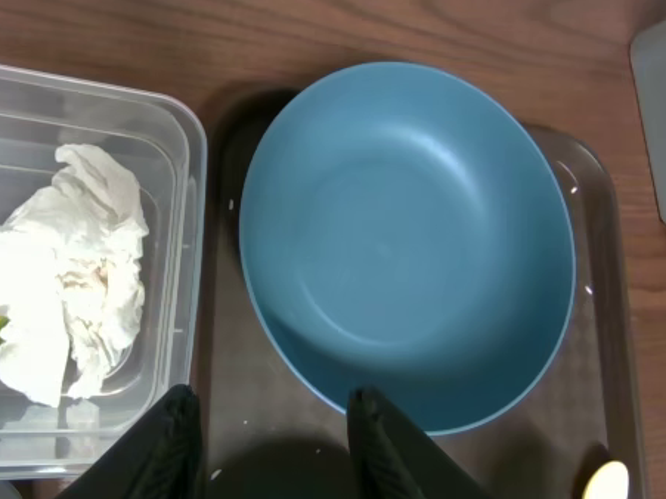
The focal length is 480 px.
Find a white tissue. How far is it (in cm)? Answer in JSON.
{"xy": [49, 269], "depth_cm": 20.2}
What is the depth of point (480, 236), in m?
0.312
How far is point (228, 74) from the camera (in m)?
0.300
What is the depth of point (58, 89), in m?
0.169
